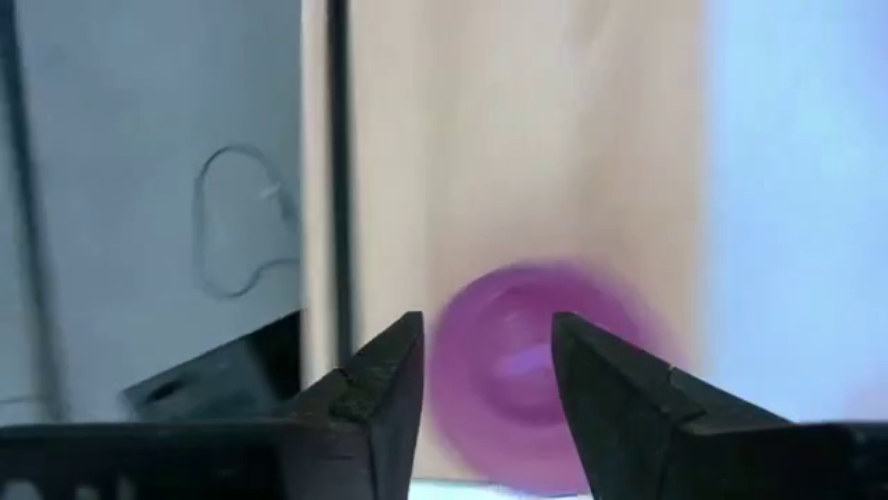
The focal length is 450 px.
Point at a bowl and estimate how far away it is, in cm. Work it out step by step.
Position in the image: (534, 353)
Endpoints: (471, 468), (594, 273)
Apparent size = sqrt((594 - 471)^2 + (468 - 273)^2) = 231 px
Actual size ≈ 13.5 cm
Depth = focal length * actual size / apparent size = 450 * 13.5 / 231 = 26.3 cm
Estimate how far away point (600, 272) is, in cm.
24.5
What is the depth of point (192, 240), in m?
1.247
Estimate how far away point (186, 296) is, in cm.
126.7
